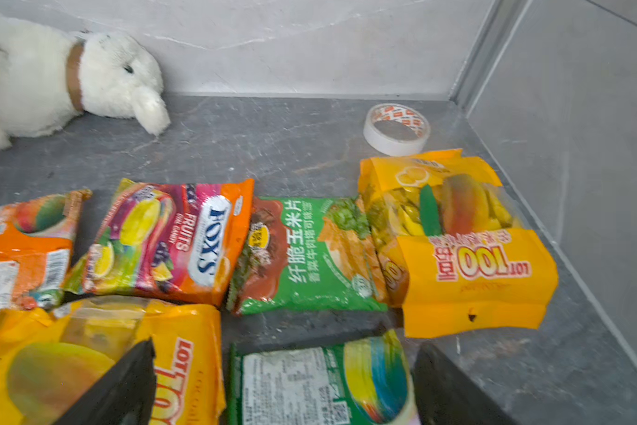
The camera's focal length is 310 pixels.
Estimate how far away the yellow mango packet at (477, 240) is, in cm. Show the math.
True size ≈ 14.2 cm
Opposite edges: (377, 251), (536, 234)
Size in pixels = √((536 − 377)² + (251 − 234)²) = 160 px
Depth = focal length × true size ÷ size in pixels = 310 × 14.2 ÷ 160 = 27.5 cm
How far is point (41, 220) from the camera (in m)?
0.303
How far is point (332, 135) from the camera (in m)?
0.463
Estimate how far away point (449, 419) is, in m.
0.073
